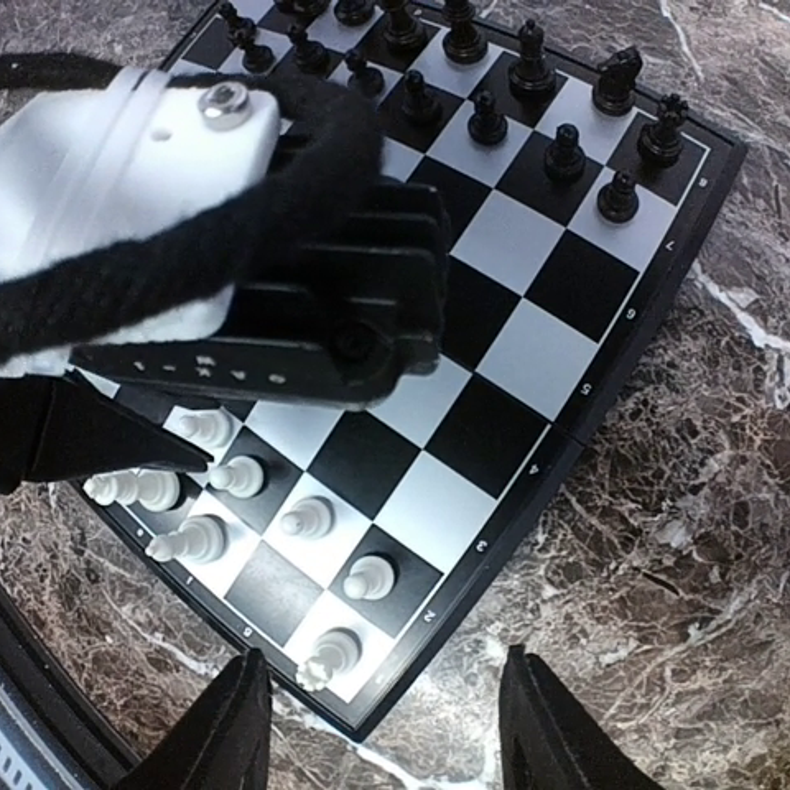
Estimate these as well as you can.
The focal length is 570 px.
(1) In the real world, how wide is the white pawn located at (371, 580)?
Solution: around 0.6 inches
(2) I want to know how far the small white chessman located at (334, 657) is from the white pawn located at (371, 580).
Solution: around 1.3 inches
